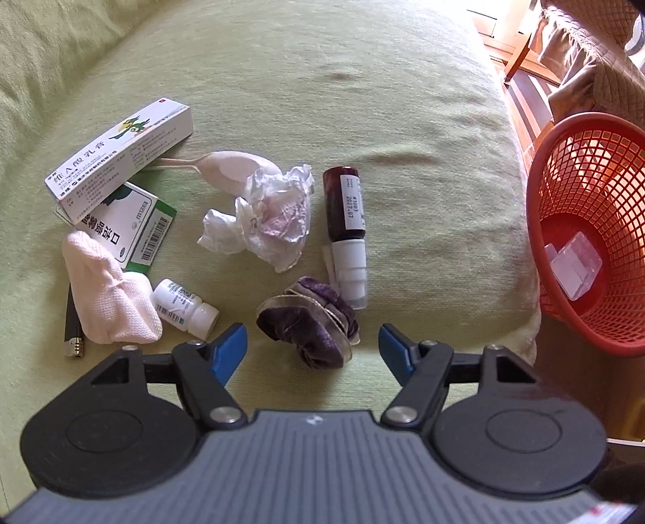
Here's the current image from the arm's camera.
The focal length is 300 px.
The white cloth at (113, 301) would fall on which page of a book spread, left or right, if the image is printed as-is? Left.
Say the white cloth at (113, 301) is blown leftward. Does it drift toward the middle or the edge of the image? The edge.
